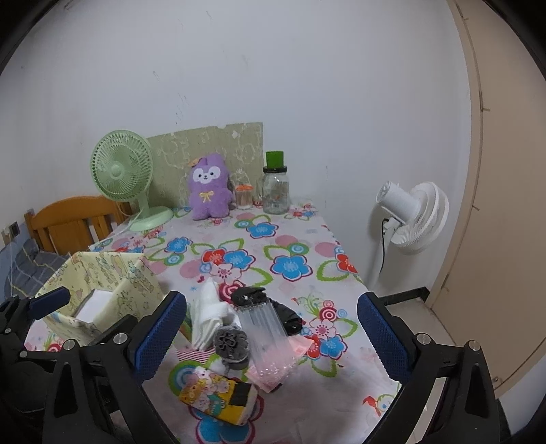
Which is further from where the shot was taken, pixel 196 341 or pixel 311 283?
pixel 311 283

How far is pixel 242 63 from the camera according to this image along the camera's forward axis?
1.744ft

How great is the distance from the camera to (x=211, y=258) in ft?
1.446

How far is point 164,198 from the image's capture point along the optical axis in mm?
732

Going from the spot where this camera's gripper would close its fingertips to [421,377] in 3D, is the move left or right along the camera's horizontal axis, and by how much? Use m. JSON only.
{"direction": "right", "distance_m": 0.050}

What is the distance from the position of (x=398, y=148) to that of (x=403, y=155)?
41 mm

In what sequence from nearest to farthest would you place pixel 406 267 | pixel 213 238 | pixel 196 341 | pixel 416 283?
pixel 196 341
pixel 213 238
pixel 406 267
pixel 416 283

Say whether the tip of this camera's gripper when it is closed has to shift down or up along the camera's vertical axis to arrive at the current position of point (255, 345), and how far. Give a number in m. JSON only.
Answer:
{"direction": "down", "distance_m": 0.095}

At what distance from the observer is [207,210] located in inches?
24.28

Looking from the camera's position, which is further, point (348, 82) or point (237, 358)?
point (348, 82)

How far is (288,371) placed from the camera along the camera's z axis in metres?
0.207

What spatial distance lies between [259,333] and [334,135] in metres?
0.687

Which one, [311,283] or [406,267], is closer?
[311,283]

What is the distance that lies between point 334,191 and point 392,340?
0.754m

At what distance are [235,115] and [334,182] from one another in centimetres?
43.4

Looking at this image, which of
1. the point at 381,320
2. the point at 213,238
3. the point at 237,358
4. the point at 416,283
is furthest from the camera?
the point at 416,283

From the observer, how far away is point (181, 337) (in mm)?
257

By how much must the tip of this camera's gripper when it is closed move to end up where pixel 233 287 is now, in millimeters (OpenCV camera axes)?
(-67, 57, 229)

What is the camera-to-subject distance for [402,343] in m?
0.063

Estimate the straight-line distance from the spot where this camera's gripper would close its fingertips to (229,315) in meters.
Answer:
0.141

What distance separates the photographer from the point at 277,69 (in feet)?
1.806

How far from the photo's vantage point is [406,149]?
27.36 inches

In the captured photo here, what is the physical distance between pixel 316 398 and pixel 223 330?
0.440ft

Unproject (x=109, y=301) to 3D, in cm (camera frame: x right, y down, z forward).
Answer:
(-19.2, 7.9, 18.5)

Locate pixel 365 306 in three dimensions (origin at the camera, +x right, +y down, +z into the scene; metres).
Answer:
(0.051, 0.039, 0.100)

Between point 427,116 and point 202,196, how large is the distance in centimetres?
97.7

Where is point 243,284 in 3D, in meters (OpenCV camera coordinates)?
(-0.048, 0.088, 0.357)
